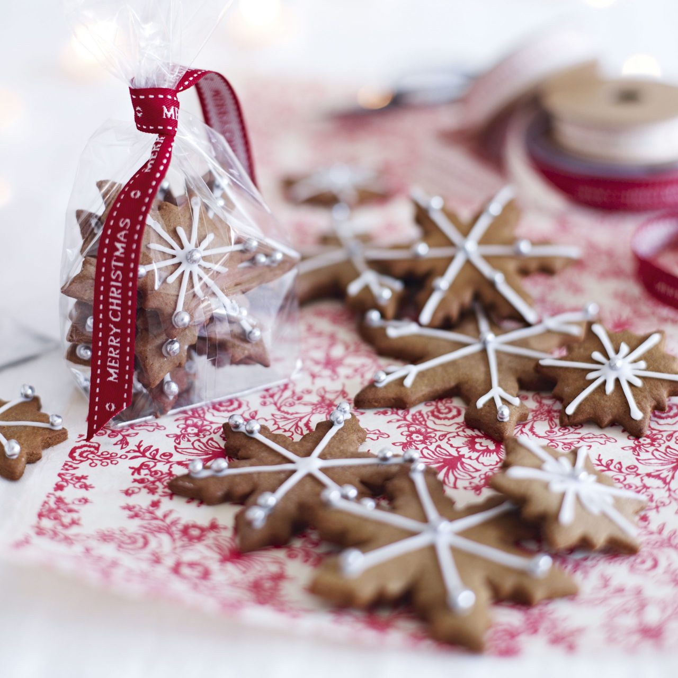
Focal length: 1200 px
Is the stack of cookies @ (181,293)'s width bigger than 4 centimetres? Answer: yes
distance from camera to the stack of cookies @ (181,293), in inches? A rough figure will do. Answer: 15 inches
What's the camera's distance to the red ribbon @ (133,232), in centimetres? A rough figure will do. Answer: 38 centimetres
